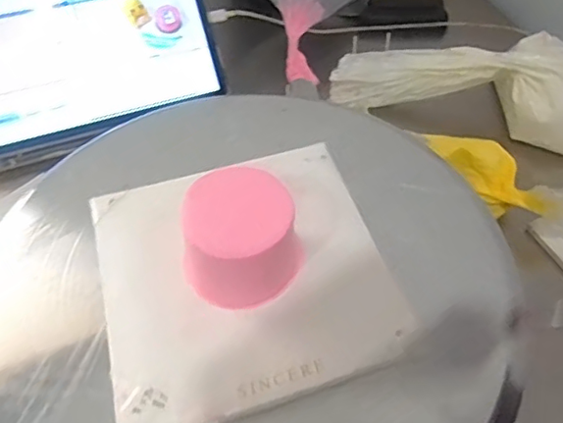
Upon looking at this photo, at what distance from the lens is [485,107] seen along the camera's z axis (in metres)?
0.63

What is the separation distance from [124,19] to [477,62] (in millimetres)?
346

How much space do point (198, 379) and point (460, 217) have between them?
176 mm

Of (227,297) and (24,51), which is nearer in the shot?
(227,297)

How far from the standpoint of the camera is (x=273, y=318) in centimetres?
30.3

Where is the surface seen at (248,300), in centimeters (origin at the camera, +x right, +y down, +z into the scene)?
(-1.6, 4.4, 30.9)

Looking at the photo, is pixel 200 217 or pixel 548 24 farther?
pixel 548 24

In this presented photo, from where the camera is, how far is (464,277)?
32.3 cm

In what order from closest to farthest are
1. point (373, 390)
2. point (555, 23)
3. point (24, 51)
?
point (373, 390) < point (24, 51) < point (555, 23)

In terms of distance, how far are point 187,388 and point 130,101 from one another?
359 mm

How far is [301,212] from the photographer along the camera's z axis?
0.34 metres

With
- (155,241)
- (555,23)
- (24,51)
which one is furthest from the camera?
(555,23)

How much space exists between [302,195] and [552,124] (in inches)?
12.22

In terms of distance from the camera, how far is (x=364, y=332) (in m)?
0.30

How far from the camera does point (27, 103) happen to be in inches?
21.44

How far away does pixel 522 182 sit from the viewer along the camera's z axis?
0.57 metres

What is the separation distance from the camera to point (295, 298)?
0.31 meters

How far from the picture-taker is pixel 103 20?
554mm

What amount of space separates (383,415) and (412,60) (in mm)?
388

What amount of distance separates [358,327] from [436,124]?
41.3 cm

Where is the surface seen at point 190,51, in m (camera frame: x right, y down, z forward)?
(-0.090, -0.161, 0.575)

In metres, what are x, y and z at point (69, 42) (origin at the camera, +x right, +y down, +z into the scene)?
(-0.201, -0.162, 0.548)

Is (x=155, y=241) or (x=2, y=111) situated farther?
(x=2, y=111)
